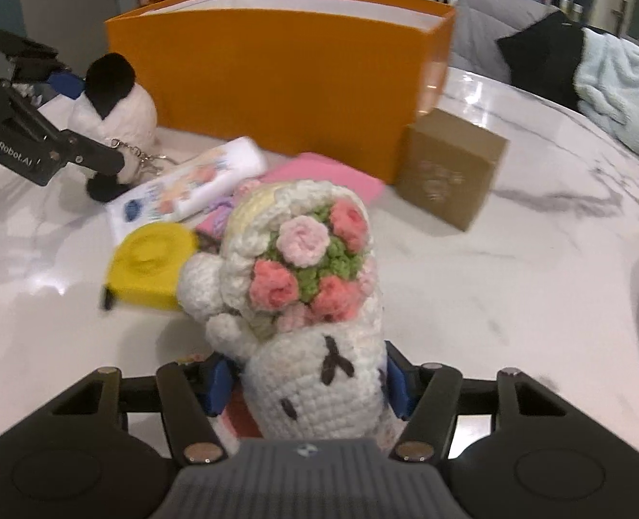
the marble table at column 509, row 285 / the point at column 384, row 106 distance (inches) ... 5.4
the crochet doll at column 307, row 324 z-depth (inches) ... 4.0
